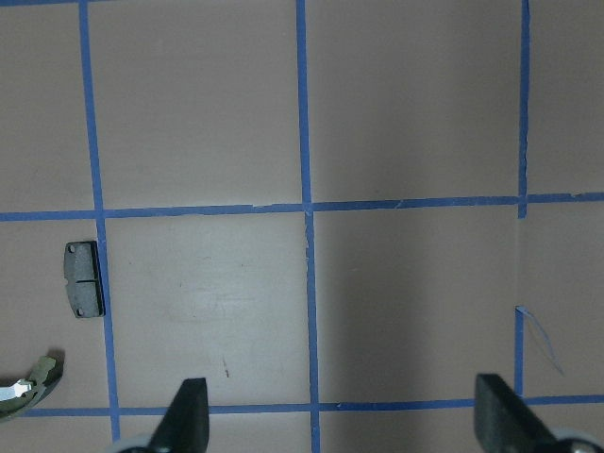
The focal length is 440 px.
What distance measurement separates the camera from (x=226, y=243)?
503 mm

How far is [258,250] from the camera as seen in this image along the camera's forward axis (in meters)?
0.503

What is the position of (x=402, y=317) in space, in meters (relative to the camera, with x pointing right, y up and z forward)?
(0.114, -0.104, 0.509)

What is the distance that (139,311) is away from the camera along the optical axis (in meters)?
0.513

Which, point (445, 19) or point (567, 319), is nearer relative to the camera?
point (445, 19)

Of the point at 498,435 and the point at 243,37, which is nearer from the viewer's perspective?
the point at 498,435

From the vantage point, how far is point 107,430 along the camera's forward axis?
529 millimetres

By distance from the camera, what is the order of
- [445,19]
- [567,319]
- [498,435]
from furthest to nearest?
[567,319]
[445,19]
[498,435]

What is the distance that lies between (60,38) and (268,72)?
0.763ft

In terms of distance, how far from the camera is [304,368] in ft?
1.696

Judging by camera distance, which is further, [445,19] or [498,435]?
[445,19]

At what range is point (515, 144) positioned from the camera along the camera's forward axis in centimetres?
48.7

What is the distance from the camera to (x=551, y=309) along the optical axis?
506 mm

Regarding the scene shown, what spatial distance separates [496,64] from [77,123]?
1.539 feet

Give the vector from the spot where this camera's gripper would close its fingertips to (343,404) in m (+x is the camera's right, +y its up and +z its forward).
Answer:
(0.033, -0.152, 0.360)

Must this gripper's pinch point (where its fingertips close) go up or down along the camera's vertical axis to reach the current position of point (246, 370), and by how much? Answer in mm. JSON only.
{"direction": "down", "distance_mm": 111}

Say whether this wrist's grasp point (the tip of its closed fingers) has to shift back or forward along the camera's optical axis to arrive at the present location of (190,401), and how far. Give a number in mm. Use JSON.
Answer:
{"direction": "back", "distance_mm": 32}

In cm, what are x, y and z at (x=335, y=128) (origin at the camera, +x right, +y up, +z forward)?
(3.5, 11.1, 48.8)

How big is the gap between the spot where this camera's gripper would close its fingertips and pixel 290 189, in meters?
0.351

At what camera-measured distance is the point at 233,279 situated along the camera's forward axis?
50.7 centimetres

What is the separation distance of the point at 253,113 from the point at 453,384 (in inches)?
15.37

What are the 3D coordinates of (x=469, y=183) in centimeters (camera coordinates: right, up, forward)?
(18.5, 5.0, 49.2)

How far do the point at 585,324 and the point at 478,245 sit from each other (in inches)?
6.24

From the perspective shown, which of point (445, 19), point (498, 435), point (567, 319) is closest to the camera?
point (498, 435)

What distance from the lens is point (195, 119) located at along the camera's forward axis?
0.489 m

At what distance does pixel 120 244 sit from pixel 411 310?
13.56 inches

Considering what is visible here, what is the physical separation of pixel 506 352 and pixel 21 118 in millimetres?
617
